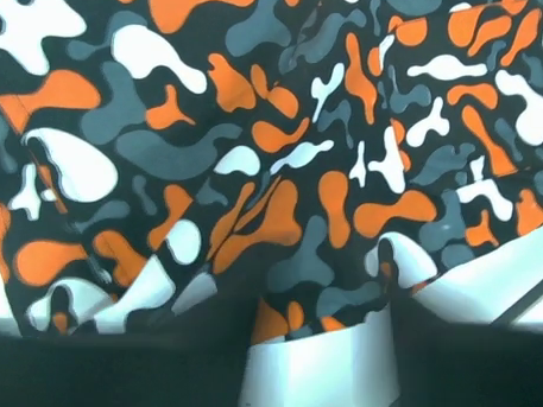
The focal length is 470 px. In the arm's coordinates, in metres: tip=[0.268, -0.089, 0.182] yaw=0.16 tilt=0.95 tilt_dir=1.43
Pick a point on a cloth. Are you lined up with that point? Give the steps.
Cloth: at (302, 106)
Spot straight below the gripper: (247, 218)
Gap right in the picture ≈ 0.029 m
Gap up in the picture ≈ 0.064 m
Picture right, in the arm's axes = (cos(yaw), sin(yaw)) = (cos(0.16), sin(0.16)) = (0.987, 0.159)
Picture up, in the arm's axes = (-sin(yaw), cos(yaw)) = (-0.159, 0.987)
Move = gap right × picture right + gap up × picture up = 0.029 × (0.987, 0.159) + 0.064 × (-0.159, 0.987) = (0.018, 0.068) m
Goal = tip + move = (0.268, -0.089) + (0.018, 0.068) = (0.286, -0.021) m
Length of the move = √(0.018² + 0.068²) = 0.070 m
Lined up (within 0.02 m)? 0.070 ≥ 0.02, so no
